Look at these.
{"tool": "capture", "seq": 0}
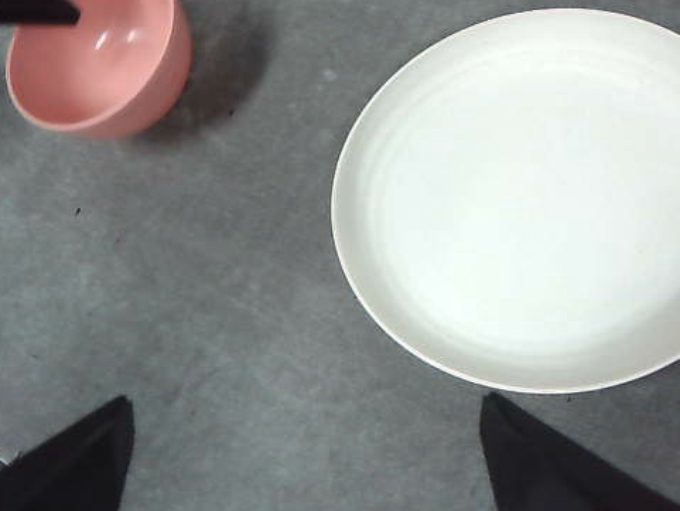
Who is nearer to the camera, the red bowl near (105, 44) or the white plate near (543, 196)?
The white plate.
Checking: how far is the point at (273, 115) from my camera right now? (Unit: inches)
15.9 inches.
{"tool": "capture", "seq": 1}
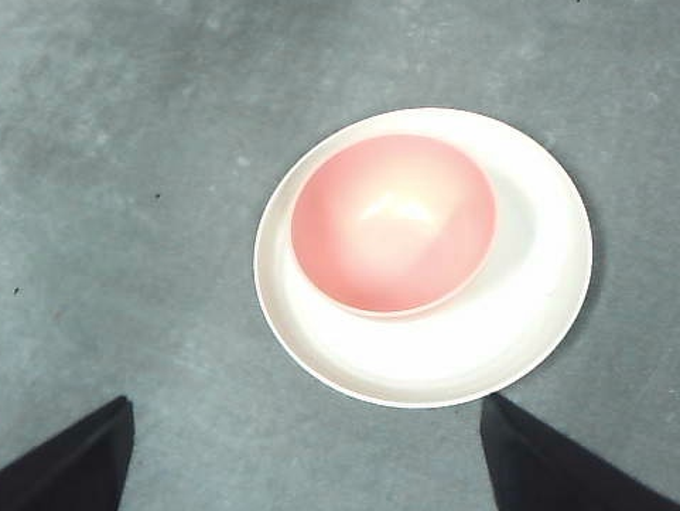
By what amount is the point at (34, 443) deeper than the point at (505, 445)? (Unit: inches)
11.3 inches.
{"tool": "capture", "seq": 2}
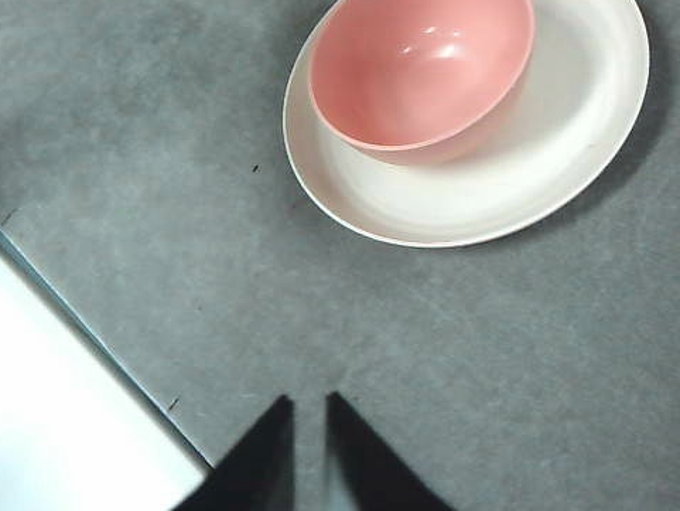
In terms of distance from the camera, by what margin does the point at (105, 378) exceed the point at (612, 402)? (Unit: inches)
3.9 inches.
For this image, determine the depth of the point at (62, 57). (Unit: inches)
20.7 inches.
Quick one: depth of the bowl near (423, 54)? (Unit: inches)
15.3 inches.
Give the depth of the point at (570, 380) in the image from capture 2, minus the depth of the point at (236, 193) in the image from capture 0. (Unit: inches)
-3.2 inches.
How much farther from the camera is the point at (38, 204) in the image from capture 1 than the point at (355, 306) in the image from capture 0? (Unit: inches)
5.6 inches.
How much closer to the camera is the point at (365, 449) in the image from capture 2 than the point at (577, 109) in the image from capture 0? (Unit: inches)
9.7 inches.
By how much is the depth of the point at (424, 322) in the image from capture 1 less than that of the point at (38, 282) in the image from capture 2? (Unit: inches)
2.4 inches.
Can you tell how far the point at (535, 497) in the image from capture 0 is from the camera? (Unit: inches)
3.9 inches.
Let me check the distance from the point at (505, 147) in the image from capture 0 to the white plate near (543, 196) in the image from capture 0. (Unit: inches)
1.4 inches.
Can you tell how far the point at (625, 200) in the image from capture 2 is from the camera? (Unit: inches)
13.0 inches.
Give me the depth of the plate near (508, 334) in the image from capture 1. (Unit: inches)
14.9 inches.
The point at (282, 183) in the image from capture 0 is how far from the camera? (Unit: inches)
15.1 inches.
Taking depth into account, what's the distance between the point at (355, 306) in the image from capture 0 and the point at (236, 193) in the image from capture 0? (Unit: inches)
4.2 inches.
